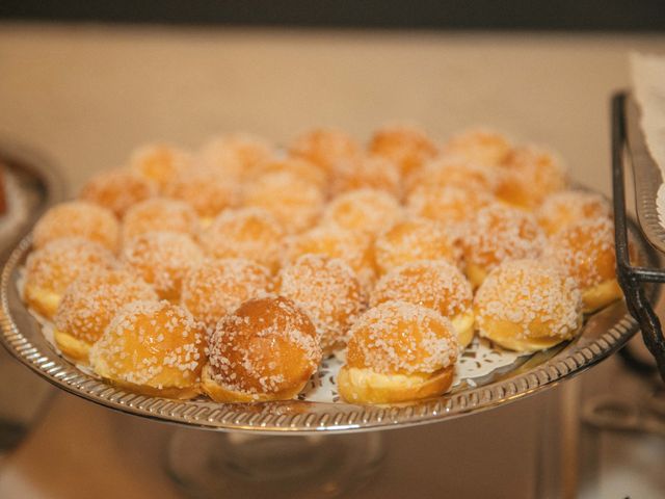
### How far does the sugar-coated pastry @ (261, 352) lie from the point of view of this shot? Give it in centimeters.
51 centimeters

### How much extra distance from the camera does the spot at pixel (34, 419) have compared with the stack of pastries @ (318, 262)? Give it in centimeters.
9 centimeters

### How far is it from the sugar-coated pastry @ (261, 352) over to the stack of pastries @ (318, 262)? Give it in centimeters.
7 centimeters

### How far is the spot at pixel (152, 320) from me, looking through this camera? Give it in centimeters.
52 centimeters

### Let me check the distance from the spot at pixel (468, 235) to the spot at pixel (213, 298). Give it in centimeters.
14 centimeters

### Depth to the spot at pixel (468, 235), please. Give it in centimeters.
60 centimeters

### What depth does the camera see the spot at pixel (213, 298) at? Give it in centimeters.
55 centimeters

